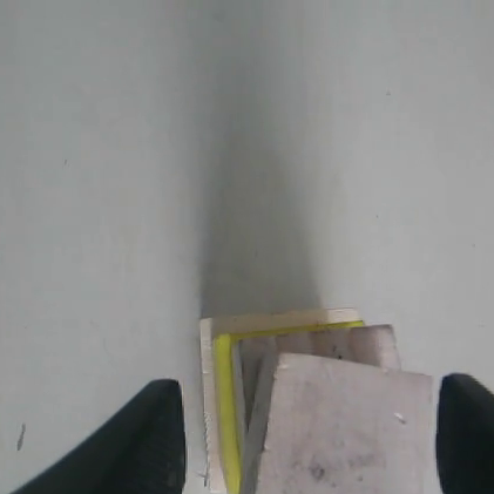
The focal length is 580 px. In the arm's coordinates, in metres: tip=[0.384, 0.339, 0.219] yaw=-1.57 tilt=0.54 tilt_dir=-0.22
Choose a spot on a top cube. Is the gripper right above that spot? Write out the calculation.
Top cube: pixel (336, 452)
Going straight down, the gripper lands at: (301, 415)
Offset right in the picture ≈ 0.008 m
Offset up in the picture ≈ -0.009 m
Picture right, in the arm's axes = (cos(yaw), sin(yaw)) = (cos(-1.57), sin(-1.57)) = (0.001, -1.000)
Picture up, in the arm's axes = (-sin(yaw), cos(yaw)) = (1.000, 0.001)
Move = offset right * picture right + offset up * picture up = 0.008 * (0.001, -1.000) + (-0.009) * (1.000, 0.001) = (-0.009, -0.008) m
Target = tip + move = (0.384, 0.339) + (-0.009, -0.008) = (0.375, 0.331) m
Length of the move = sqrt((-0.009)^2 + (-0.008)^2) = 0.012 m
Lined up (within 0.02 m)? 0.012 < 0.02, so yes
